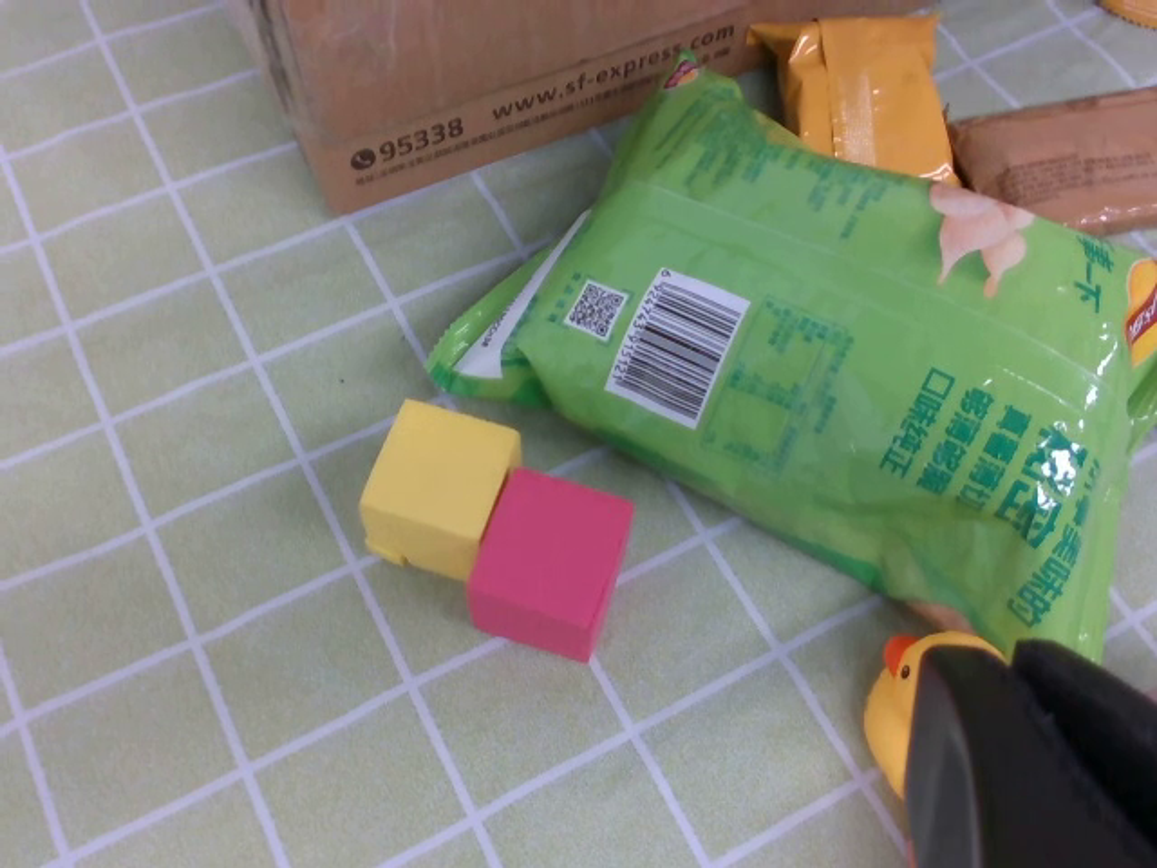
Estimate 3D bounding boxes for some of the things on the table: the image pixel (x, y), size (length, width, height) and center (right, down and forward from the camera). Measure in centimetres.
red cube: [545, 572], [4.0, 3.7, 3.9], [-0.7, 4.0, 31.2] cm
yellow cube: [432, 489], [3.8, 3.6, 3.7], [-3.9, 2.0, 32.3] cm

